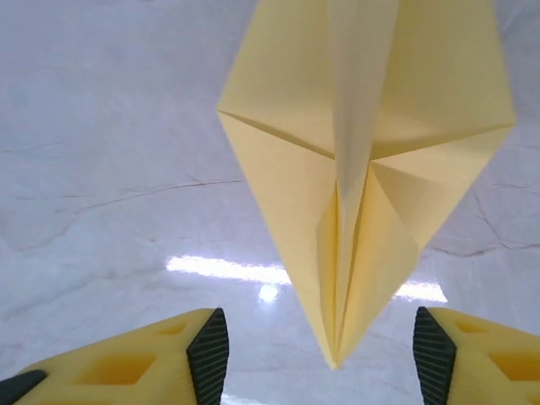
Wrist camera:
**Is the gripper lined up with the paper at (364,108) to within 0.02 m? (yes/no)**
No.

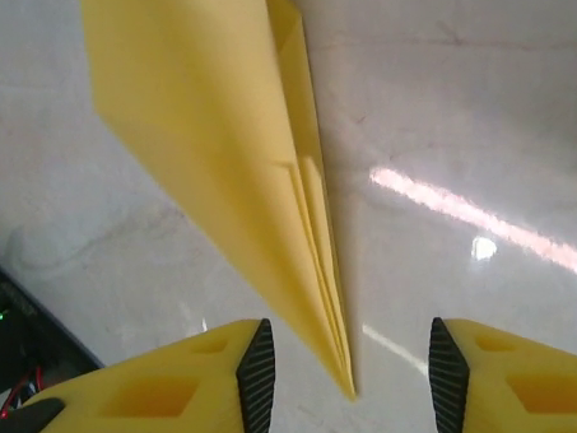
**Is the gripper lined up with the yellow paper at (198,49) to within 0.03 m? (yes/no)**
No.

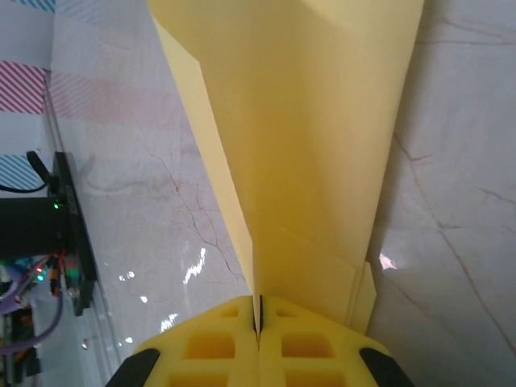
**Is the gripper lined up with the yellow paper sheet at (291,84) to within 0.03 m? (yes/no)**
No.

